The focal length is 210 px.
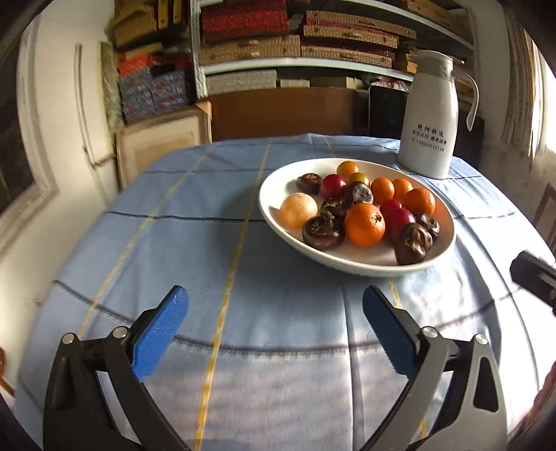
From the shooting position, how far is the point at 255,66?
909mm

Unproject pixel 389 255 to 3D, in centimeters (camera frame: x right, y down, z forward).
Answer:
(12.2, 2.8, 20.4)

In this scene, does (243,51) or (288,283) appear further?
(243,51)

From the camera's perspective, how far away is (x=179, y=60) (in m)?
0.978

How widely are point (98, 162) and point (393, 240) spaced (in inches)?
58.12

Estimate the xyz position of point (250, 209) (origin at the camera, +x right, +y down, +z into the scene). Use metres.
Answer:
(-0.035, -0.027, 0.299)

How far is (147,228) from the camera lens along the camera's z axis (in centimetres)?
27.4

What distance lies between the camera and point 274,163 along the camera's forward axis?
1.424 ft

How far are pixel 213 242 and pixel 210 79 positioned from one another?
1.161m

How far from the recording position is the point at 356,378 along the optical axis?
4.71 inches

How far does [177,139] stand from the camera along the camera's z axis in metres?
1.042

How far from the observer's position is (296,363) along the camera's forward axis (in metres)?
0.136

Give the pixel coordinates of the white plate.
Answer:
(275, 215)

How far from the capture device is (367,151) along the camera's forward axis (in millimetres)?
485

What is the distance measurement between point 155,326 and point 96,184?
4.546ft

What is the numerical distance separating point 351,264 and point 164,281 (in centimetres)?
18.4

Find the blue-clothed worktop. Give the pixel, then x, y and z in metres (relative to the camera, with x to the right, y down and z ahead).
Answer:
[215, 264], at (-0.063, 0.038, 0.220)

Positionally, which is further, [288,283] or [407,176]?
[407,176]
